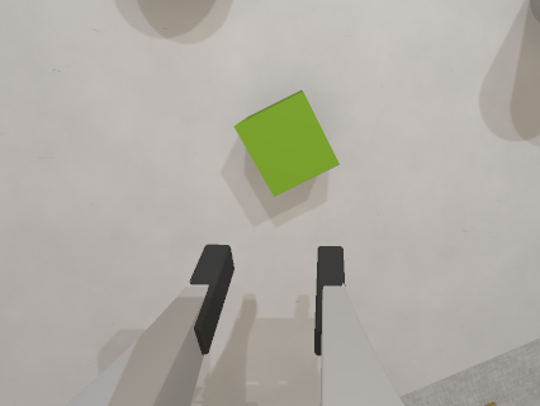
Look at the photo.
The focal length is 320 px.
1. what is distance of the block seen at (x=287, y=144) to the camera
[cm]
19.8
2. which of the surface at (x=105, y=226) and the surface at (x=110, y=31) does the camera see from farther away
surface at (x=105, y=226)
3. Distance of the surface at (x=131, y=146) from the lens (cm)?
26.8
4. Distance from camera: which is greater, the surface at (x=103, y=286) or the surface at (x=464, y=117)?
surface at (x=103, y=286)
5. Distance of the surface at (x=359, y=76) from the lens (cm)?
23.2
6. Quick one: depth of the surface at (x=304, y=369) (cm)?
33.4
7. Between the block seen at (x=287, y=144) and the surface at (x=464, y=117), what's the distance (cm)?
15.7
